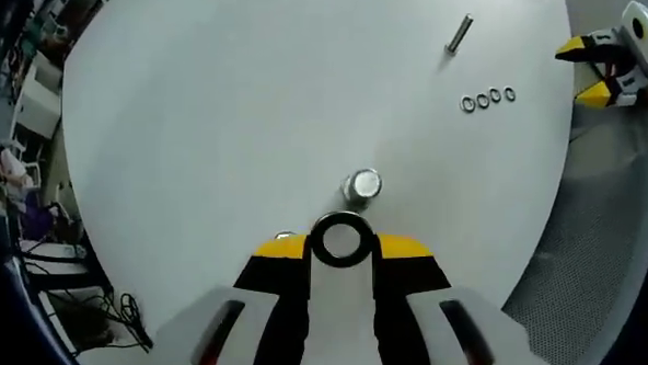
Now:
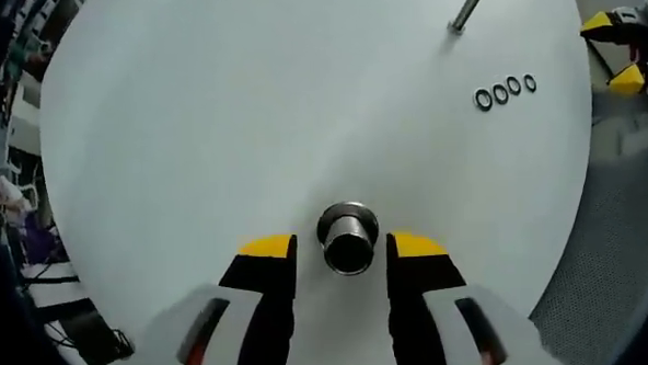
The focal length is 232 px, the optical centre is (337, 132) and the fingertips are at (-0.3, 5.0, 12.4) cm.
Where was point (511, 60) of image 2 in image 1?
[495, 75]
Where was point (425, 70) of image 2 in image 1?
[423, 81]
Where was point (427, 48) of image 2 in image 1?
[426, 66]
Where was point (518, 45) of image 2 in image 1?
[504, 64]
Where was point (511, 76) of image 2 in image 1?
[494, 88]
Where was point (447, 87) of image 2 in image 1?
[439, 94]
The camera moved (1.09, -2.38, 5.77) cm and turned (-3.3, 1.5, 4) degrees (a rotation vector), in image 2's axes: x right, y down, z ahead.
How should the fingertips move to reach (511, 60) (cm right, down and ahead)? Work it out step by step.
In image 1: (495, 75)
Lens distortion: too large to triangulate
Estimated depth ≈ 17.5 cm
Right of the camera ≈ 17.4 cm
Down from the camera ≈ -7.1 cm
Offset = (right, down, depth) - fingertips = (17.4, -7.1, 17.5) - (-0.3, 5.0, 12.4) = (17.7, -12.1, 5.1) cm
Is that point where the fingertips would close? no
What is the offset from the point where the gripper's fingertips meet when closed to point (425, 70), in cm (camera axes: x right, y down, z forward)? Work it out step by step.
In image 1: (423, 81)
Lens distortion: too large to triangulate
Estimated depth ≈ 17.2 cm
Right of the camera ≈ 7.0 cm
Down from the camera ≈ -5.0 cm
Offset = (right, down, depth) - fingertips = (7.0, -5.0, 17.2) - (-0.3, 5.0, 12.4) = (7.3, -10.0, 4.8) cm
Is that point where the fingertips would close? no
